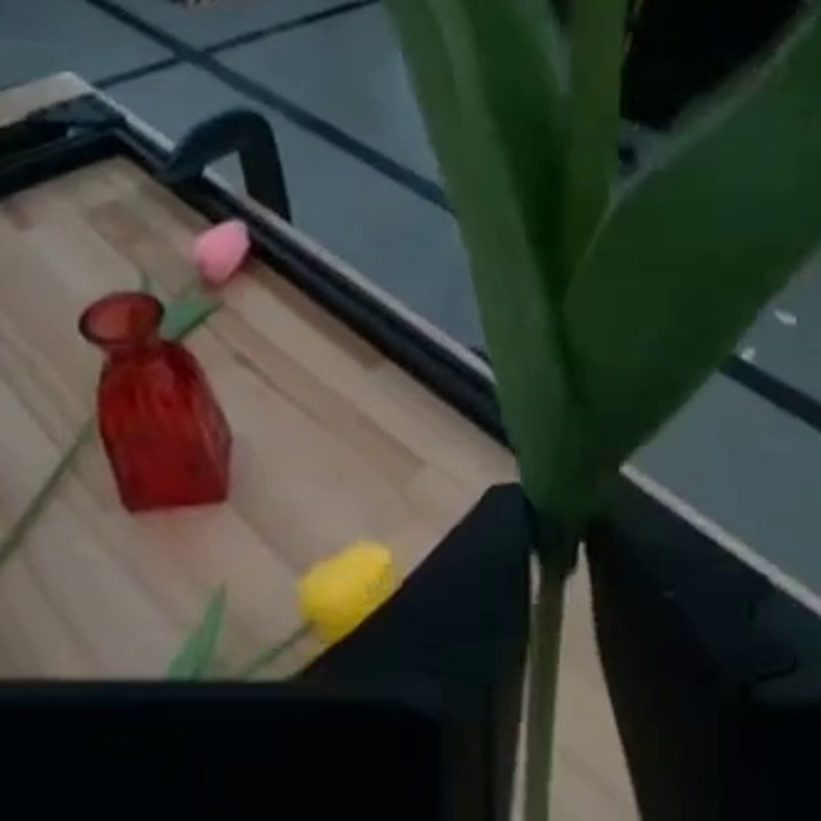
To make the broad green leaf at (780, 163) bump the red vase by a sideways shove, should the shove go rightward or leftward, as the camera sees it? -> leftward
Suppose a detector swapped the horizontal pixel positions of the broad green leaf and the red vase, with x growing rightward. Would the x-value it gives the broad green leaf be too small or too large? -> too small
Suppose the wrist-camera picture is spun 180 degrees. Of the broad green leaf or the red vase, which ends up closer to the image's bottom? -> the broad green leaf
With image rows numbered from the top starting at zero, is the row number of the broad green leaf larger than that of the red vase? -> no
